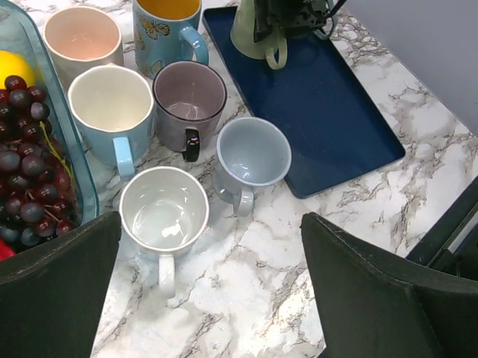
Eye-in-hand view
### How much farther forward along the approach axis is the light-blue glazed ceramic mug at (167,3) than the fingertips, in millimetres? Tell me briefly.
About 370 mm.

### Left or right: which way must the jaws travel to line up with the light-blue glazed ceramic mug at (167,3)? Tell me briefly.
Left, that's it.

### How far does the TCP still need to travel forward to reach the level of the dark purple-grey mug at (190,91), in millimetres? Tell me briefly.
About 287 mm along the axis.

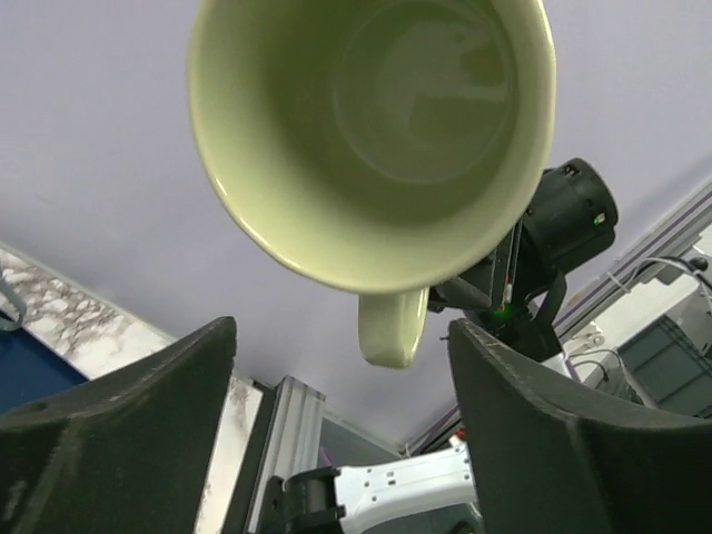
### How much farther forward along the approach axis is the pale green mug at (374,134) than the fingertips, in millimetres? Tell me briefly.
About 61 mm.

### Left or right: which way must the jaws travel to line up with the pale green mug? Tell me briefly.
Right, that's it.

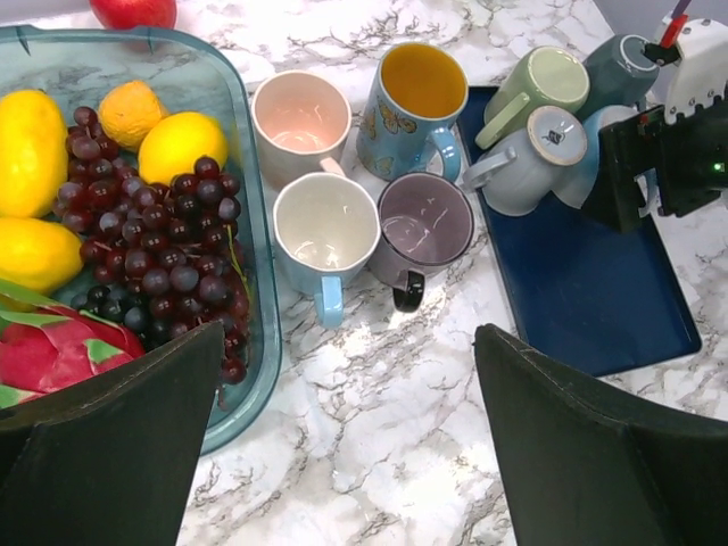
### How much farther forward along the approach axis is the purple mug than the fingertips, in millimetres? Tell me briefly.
About 256 mm.

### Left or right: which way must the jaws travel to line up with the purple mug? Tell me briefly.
Right, that's it.

